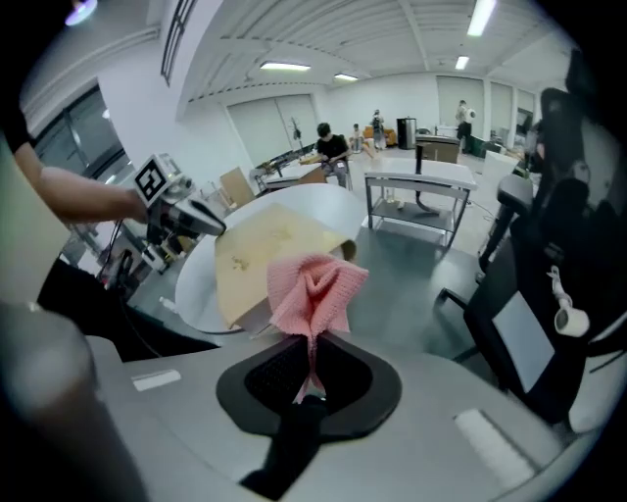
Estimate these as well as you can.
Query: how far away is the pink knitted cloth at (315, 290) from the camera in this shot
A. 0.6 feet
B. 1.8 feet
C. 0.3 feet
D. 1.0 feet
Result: C.
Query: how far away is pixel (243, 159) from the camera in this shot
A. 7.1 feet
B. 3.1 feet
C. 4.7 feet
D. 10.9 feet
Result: D.
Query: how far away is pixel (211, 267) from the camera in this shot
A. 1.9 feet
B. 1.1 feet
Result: B.
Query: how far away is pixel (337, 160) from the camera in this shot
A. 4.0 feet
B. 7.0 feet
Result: B.
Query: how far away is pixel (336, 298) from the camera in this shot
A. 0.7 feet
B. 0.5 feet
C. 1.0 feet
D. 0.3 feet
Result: D.
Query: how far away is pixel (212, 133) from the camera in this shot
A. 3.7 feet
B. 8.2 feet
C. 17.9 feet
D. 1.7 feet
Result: B.
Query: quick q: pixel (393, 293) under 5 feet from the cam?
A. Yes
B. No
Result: A.
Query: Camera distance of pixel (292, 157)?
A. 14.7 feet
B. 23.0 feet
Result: A.
